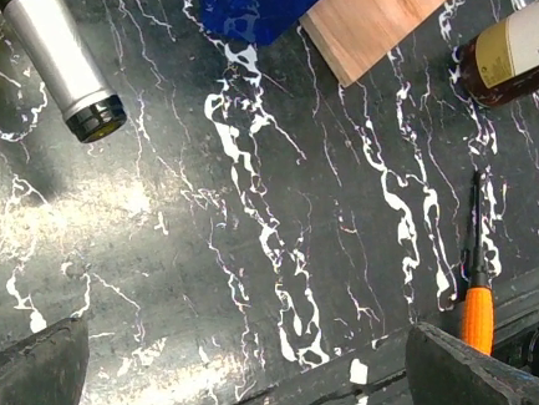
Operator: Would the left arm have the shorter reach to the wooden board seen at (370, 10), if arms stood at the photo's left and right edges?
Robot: no
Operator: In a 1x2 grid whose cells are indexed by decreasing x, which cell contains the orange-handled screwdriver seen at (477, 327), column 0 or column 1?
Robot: column 0
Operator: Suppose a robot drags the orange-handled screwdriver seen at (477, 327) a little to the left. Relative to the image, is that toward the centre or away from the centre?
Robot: toward the centre
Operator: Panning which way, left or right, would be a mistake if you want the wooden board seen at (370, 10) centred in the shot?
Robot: left
